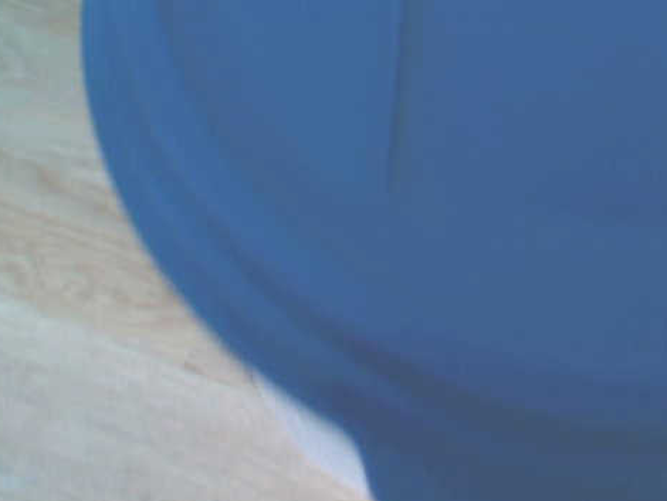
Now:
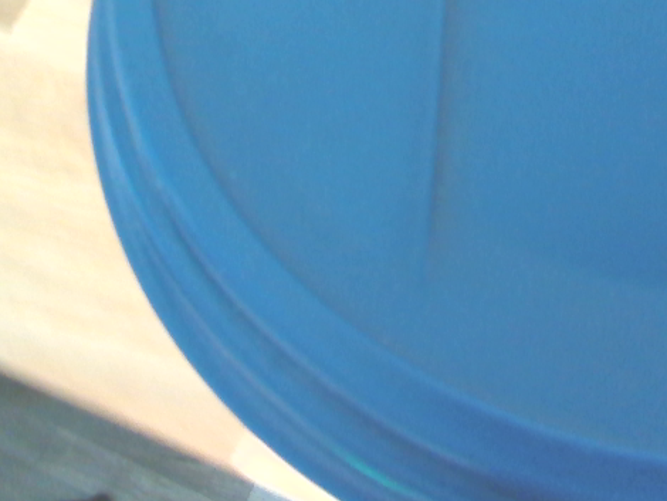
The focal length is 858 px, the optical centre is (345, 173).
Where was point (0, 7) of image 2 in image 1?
out of view
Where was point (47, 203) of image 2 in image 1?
out of view
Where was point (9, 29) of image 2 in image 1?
out of view
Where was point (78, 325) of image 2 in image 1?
out of view
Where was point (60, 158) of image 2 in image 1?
out of view
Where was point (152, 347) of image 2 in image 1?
out of view
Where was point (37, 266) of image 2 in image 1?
out of view
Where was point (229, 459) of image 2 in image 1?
out of view
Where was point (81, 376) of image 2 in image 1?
out of view
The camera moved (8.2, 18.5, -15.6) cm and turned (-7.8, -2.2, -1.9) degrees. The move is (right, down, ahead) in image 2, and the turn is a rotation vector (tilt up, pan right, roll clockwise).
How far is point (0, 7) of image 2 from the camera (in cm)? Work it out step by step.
Match in image 1: out of view, so can't triangulate
Depth ≈ 43.5 cm
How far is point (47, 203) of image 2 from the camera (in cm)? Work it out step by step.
Match in image 1: out of view, so can't triangulate
Depth ≈ 40.9 cm
